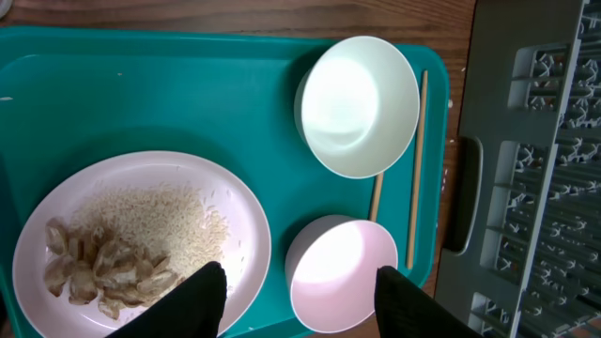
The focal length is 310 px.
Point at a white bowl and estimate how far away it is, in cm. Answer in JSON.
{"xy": [358, 94], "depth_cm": 30.1}
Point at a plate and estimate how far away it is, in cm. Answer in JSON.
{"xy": [145, 169], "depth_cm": 23.5}
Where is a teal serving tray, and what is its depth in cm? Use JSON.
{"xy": [111, 93], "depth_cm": 22.3}
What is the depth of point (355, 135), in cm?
31.1
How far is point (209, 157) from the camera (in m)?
0.262
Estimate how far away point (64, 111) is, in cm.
21.4
